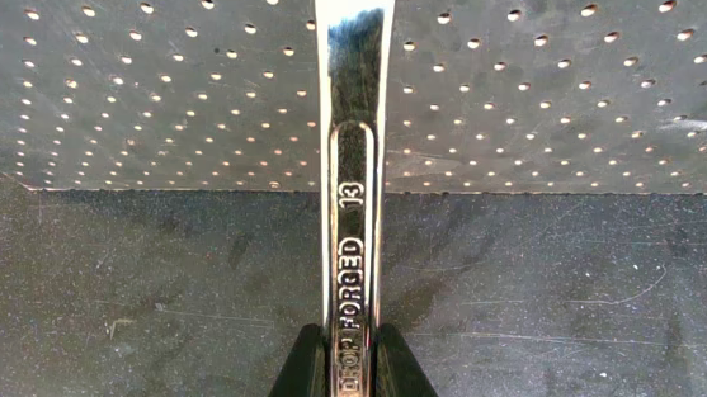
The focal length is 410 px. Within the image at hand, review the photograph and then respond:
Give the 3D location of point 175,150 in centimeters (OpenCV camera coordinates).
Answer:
(-11.3, -3.1, 25.8)

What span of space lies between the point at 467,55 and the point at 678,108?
108 mm

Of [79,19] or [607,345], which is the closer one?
[79,19]

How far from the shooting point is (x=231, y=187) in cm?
29.9

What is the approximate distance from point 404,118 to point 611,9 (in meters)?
0.097

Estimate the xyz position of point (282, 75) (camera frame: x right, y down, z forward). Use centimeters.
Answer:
(-3.4, -5.8, 19.3)

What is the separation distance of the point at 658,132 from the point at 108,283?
0.352 m

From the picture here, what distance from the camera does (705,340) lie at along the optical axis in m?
0.238

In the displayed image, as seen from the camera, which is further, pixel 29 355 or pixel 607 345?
pixel 29 355

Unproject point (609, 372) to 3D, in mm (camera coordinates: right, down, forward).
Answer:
(145, 99, 236)

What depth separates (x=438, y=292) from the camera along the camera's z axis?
0.262 metres

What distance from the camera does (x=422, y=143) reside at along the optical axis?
236mm

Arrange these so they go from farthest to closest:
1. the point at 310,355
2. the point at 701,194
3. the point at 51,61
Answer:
the point at 701,194 > the point at 51,61 > the point at 310,355

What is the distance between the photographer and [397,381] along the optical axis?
0.071m

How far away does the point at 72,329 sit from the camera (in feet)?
0.910

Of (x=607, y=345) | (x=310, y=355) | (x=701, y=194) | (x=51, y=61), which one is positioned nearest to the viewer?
(x=310, y=355)

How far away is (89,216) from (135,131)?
4.48 inches

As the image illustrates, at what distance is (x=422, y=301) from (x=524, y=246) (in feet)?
0.246

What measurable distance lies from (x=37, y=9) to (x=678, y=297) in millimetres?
361

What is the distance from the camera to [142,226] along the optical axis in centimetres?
30.1

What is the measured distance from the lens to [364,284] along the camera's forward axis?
0.085 meters

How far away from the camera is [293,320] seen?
265 millimetres

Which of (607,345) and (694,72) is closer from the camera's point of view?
(694,72)
